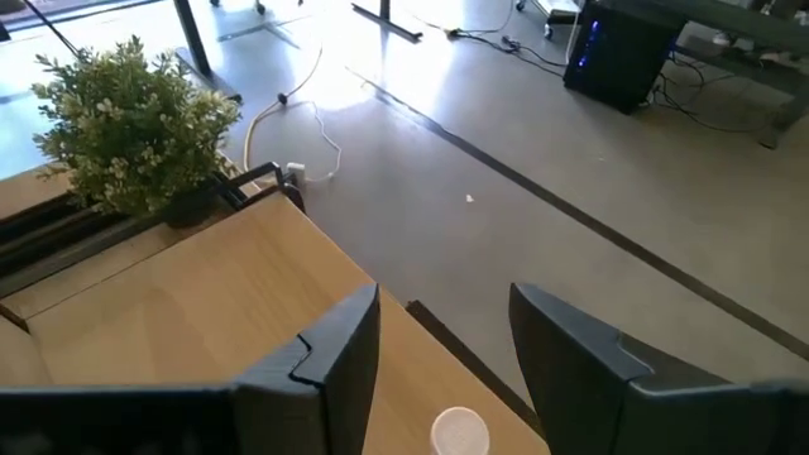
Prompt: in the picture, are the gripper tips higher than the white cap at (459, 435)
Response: Yes.

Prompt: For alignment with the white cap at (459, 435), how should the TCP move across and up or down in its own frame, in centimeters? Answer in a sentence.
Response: The in-plane displacement from the gripper axis to the white cap at (459, 435) amounts to 1cm right and 10cm down.

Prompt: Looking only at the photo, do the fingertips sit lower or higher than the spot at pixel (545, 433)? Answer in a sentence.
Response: In the photo, the fingertips appear higher than the spot at pixel (545, 433).

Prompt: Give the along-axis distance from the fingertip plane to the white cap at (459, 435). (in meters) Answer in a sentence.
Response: Counting only the direction the gripper points, the white cap at (459, 435) is ahead of the jaw tips by 0.04m.

